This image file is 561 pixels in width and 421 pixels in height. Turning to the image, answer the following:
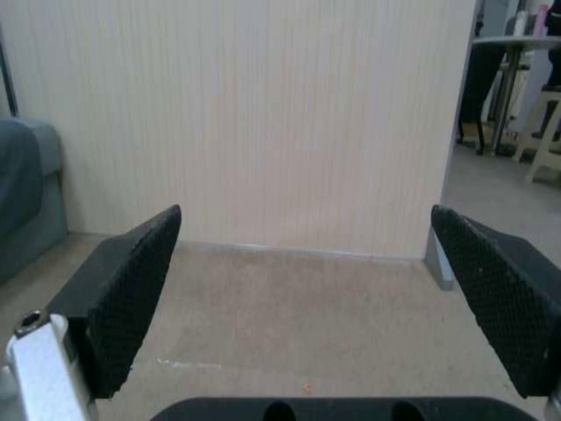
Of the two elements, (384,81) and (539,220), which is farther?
(539,220)

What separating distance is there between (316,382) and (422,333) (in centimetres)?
30.5

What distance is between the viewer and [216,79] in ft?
2.71

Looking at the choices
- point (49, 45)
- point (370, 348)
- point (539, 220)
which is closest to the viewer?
point (370, 348)

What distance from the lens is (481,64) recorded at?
238.8 centimetres

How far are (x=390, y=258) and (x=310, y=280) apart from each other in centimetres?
31.3

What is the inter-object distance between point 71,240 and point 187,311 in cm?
52.5

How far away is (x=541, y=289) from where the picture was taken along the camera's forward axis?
0.07 metres

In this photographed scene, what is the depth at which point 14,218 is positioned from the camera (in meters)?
0.73

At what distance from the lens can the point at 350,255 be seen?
0.97 m

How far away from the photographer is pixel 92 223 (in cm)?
96.5

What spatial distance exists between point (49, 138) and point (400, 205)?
1.08 meters

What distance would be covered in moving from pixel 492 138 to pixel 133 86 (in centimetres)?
311.1

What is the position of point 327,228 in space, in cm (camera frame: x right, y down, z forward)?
(15.3, 5.0, 94.5)

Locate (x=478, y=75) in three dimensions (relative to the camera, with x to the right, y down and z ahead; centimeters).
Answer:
(168.4, -84.9, 241.5)

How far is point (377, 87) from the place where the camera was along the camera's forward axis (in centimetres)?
81.7

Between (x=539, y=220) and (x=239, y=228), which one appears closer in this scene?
(x=239, y=228)

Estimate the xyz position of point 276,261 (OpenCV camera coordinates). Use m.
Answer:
(-0.014, 0.127, 0.918)

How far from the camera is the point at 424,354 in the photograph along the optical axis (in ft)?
2.10

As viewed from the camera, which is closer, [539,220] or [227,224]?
[227,224]

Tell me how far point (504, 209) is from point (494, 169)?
0.82 m

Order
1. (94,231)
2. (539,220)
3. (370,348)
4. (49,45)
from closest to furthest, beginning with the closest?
(370,348), (49,45), (94,231), (539,220)

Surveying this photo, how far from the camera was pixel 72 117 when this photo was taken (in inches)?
34.17
